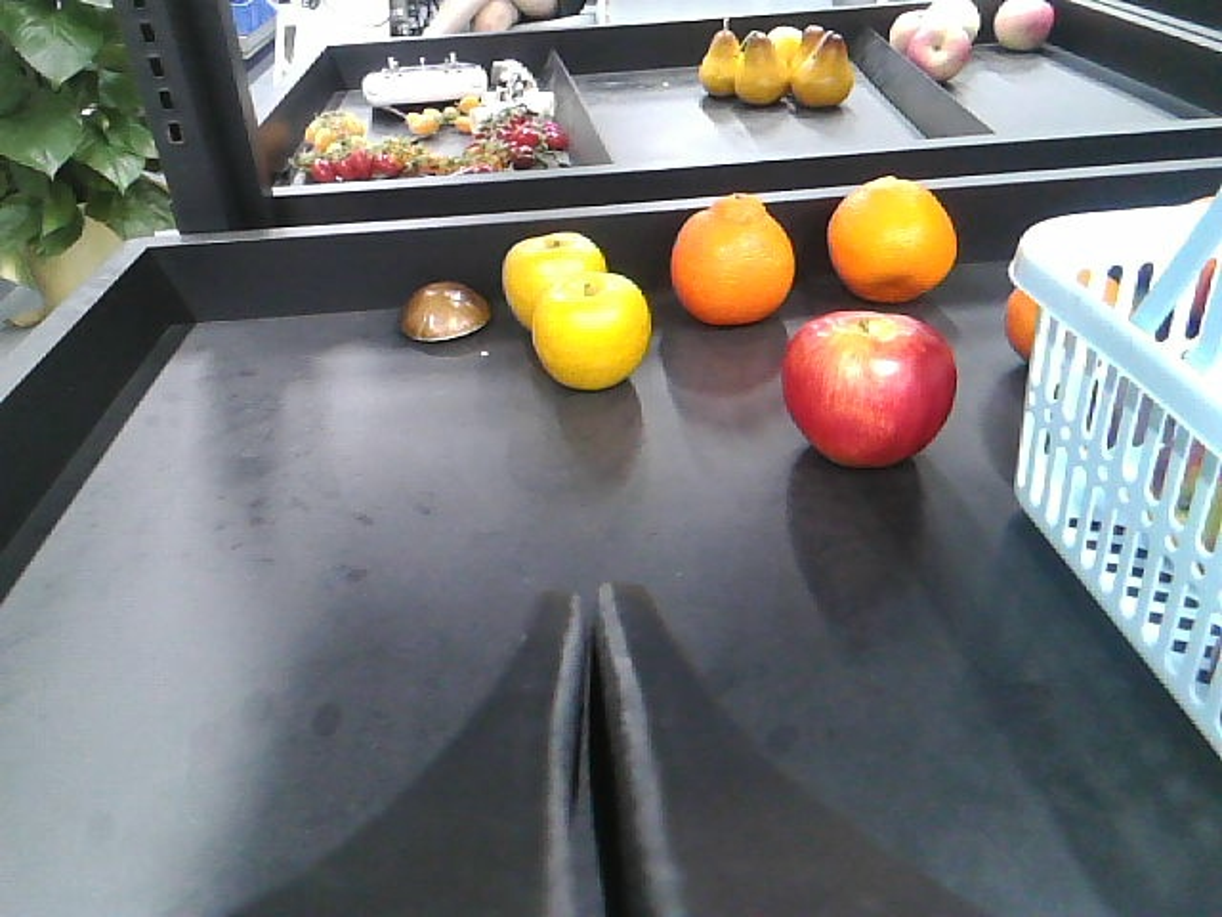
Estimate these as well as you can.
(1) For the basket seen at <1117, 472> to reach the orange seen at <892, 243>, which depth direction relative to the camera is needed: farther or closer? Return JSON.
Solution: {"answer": "farther"}
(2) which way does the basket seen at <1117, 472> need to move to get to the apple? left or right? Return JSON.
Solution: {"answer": "left"}
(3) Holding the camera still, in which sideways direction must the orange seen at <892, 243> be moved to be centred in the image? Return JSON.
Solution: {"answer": "left"}
